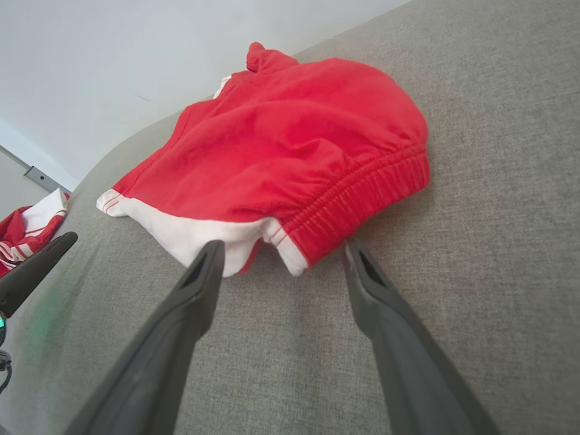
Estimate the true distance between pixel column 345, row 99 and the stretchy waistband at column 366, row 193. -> 6.6 cm.
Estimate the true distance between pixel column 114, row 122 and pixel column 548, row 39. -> 86.4 cm.
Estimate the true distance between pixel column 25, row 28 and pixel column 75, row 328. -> 73.4 cm.
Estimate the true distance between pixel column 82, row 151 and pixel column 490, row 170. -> 104.8 cm.
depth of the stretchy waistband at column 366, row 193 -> 12.0 cm.
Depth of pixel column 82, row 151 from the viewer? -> 88.9 cm.
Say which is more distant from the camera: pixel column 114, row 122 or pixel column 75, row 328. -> Pixel column 114, row 122.
